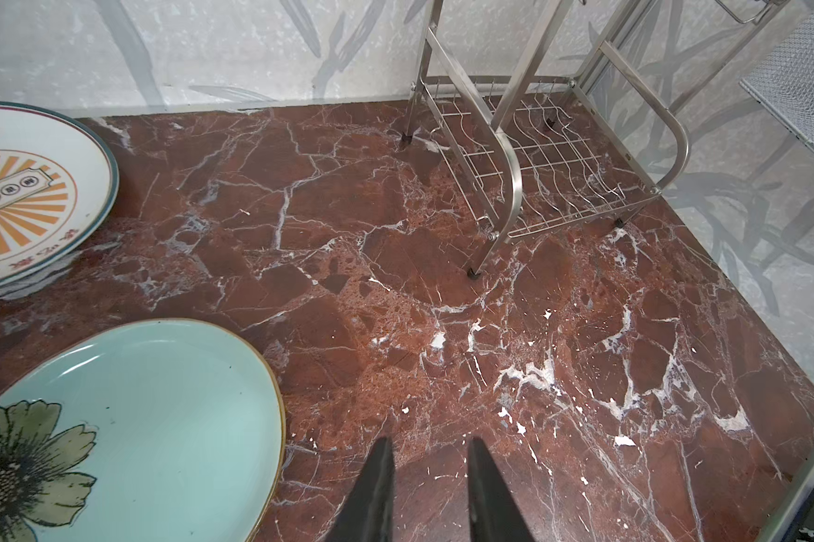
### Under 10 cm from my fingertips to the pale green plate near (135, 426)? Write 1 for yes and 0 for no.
0

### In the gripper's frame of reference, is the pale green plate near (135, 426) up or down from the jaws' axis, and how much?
down 11.7 cm

